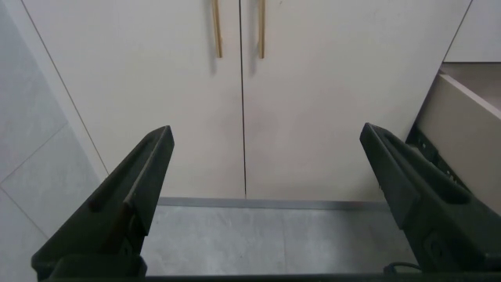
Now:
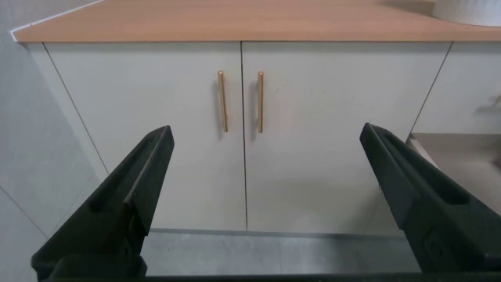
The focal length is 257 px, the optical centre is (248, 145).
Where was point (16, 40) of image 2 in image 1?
out of view
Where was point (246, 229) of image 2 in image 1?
[244, 196]
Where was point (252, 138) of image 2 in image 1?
[251, 71]
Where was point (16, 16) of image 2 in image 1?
out of view
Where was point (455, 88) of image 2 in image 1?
out of view
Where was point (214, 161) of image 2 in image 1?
[206, 104]
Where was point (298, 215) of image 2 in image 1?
[305, 177]
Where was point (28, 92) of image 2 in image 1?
out of view
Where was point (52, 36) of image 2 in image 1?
out of view
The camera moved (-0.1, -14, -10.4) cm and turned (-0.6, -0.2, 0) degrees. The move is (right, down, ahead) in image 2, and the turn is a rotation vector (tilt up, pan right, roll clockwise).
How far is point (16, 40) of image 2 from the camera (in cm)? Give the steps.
In image 1: out of view, so can't triangulate
Depth ≈ 49.1 cm
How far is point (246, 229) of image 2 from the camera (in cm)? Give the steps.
In image 1: (244, 196)
Lens distortion: small
Without the rotation = (244, 196) rotated by (0.6, 0.2, 0) degrees = (245, 193)
Parallax in y = 193 − 229 = -36 px
Pixels from centre = 193 − 145 = 48 px
Depth = (focal length × move down − pixels from centre × move ahead) ÷ parallax = (257 × (-14) − 48 × (-10.4)) ÷ (-36) = (-3598 − (-499.2)) ÷ (-36) = -3098.8 ÷ (-36) = 86.1 cm
